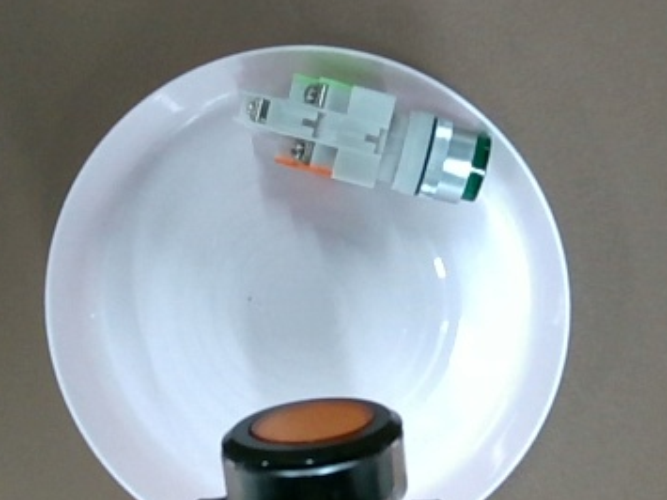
Question: What's the camera's distance to the switch at pixel (314, 467)? (Unit: m) Digits only.
Answer: 0.125

Question: Can you measure pixel (380, 339) to the switch at pixel (314, 467)? (Unit: m) Digits only.
Answer: 0.146

Question: does pixel (495, 171) exceed 0.6 metres in distance from the camera
Answer: No

Question: Distance between pixel (495, 171) and pixel (511, 416) please
(Unit: m) Digits only.
Answer: 0.088

